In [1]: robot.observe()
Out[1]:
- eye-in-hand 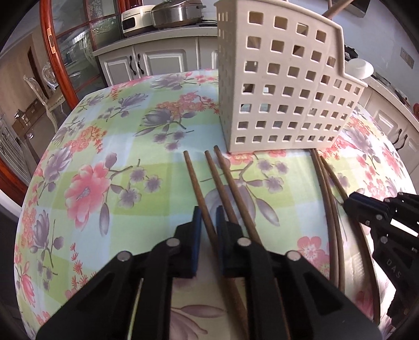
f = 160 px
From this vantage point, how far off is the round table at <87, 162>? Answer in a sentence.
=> The camera depth at the round table at <87, 162> is 17 centimetres.
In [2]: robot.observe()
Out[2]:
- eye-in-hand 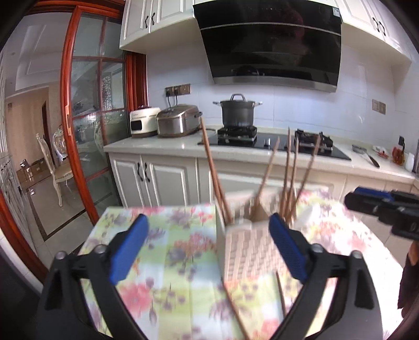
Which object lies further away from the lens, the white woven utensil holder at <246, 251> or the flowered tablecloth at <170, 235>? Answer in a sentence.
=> As for the white woven utensil holder at <246, 251> and the flowered tablecloth at <170, 235>, the farther away is the flowered tablecloth.
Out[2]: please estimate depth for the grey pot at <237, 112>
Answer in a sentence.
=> By my estimate, the grey pot at <237, 112> is 84 centimetres from the camera.
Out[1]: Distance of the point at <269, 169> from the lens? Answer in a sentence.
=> The distance from the camera to the point at <269, 169> is 16 centimetres.
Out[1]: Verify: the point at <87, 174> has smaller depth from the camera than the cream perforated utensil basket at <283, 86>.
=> Nope
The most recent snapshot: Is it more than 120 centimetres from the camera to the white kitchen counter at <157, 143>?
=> Nope
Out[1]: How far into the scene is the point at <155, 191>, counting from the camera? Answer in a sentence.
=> From where the picture was taken, the point at <155, 191> is about 15 centimetres away.
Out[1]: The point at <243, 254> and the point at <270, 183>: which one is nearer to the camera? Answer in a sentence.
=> Looking at the point at <243, 254> and the point at <270, 183>, what sits nearer the lens is the point at <243, 254>.
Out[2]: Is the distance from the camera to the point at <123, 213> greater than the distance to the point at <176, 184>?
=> Nope
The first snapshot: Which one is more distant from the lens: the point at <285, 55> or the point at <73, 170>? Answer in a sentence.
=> Given the point at <285, 55> and the point at <73, 170>, the farther one from the lens is the point at <73, 170>.
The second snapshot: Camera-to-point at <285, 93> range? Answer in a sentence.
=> The distance between the lens and the point at <285, 93> is 99 centimetres.
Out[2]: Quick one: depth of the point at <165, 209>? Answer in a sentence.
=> The estimated depth of the point at <165, 209> from the camera is 47 centimetres.
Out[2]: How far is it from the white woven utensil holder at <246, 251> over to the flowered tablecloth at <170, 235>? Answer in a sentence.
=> The white woven utensil holder at <246, 251> and the flowered tablecloth at <170, 235> sit about 22 centimetres from each other.
